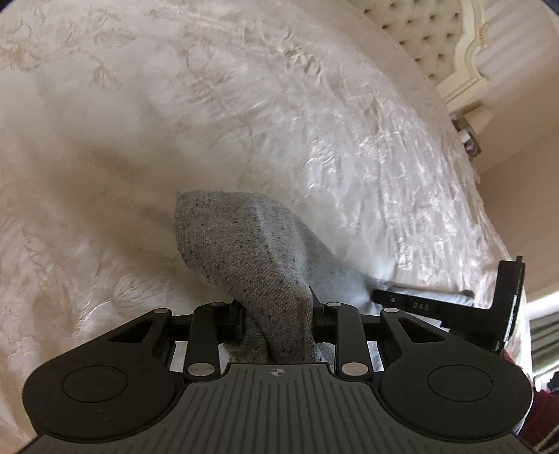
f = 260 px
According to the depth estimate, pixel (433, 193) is 22.9 inches from the camera.
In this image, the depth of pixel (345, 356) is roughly 2.6 inches.
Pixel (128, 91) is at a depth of 7.9 inches.
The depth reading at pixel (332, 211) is 12.3 inches.
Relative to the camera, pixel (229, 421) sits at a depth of 1.7 inches.
